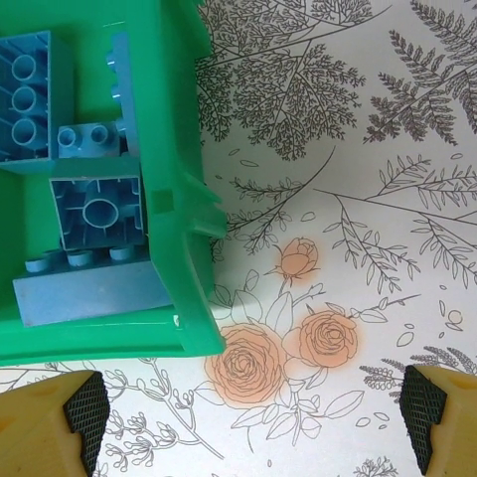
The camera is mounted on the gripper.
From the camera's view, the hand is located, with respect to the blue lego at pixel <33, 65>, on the right.
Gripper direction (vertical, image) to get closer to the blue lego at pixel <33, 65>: up.
